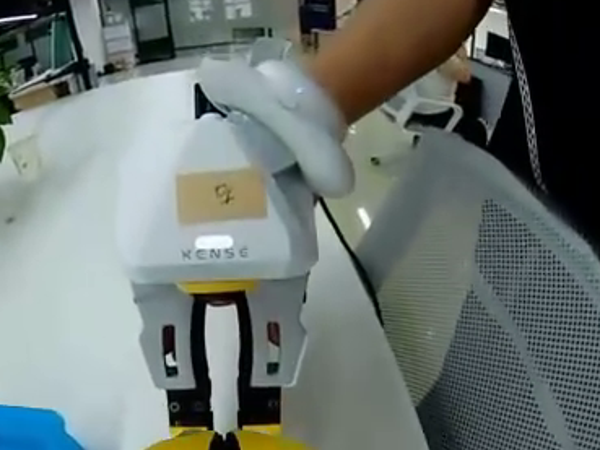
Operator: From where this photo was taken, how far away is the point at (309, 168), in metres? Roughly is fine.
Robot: 0.10 metres
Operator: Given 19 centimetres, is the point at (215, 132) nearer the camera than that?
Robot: yes
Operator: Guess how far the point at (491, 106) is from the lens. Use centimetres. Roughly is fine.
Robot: 278 centimetres
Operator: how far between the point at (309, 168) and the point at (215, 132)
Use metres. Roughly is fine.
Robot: 0.03 metres
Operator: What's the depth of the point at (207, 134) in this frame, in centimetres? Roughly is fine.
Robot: 10 centimetres
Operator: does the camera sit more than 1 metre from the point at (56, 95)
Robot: yes
